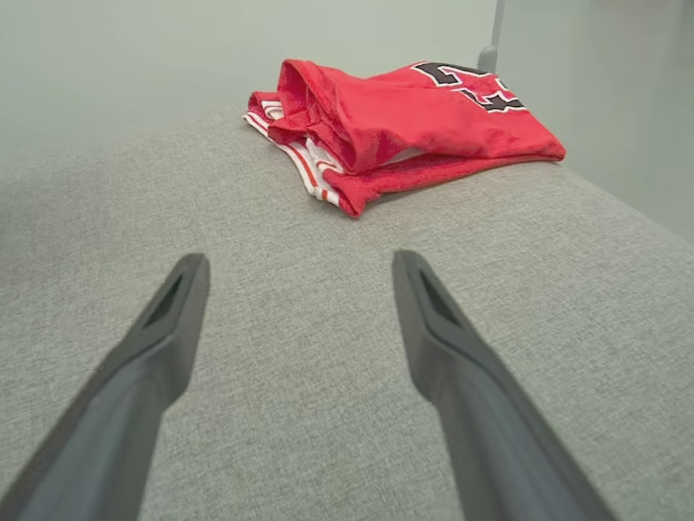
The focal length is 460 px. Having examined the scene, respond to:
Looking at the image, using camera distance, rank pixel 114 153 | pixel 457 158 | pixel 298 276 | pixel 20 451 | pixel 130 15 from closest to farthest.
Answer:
1. pixel 20 451
2. pixel 298 276
3. pixel 457 158
4. pixel 114 153
5. pixel 130 15

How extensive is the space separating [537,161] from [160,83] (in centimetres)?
58.8

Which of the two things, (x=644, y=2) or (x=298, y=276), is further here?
(x=644, y=2)

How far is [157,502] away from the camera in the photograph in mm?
169

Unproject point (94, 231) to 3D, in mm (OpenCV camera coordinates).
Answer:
(-162, -18, 275)

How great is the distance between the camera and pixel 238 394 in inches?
7.89

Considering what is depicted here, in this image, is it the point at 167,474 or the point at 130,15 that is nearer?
the point at 167,474

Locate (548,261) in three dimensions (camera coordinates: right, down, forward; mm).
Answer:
(110, 0, 271)

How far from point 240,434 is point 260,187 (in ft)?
0.576

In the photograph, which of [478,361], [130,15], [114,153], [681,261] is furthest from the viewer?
[130,15]

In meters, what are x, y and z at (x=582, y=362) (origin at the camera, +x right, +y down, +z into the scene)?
(0.106, 0.046, 0.226)

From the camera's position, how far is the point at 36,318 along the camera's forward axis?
221 mm

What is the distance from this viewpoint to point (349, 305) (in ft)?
0.785

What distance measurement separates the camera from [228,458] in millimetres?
183

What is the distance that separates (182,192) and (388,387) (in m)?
0.196

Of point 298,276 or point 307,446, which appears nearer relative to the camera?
point 307,446

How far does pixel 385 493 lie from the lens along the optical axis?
7.09 inches

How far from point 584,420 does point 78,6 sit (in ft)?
2.422

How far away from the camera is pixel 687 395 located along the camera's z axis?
217 mm

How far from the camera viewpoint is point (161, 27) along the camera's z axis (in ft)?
2.114

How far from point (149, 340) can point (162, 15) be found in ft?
2.356

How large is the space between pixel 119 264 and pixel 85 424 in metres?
0.215

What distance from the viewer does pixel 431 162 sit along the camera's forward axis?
32.1 cm
